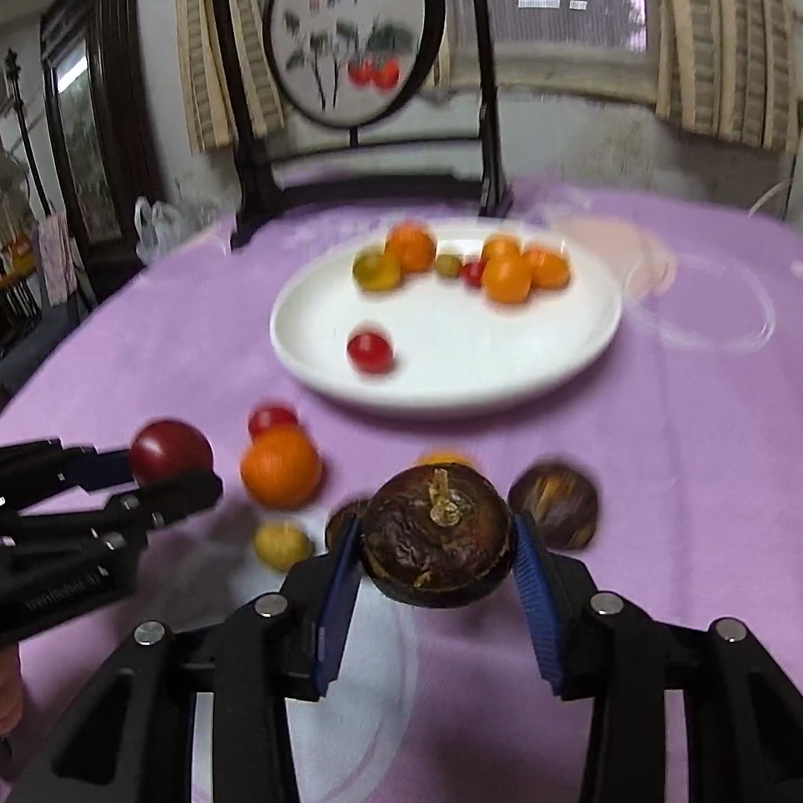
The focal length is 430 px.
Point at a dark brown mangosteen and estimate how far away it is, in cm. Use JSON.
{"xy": [437, 531], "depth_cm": 10.6}
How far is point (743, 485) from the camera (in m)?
0.19
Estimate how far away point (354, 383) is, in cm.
27.5
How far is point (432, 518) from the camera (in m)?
0.11
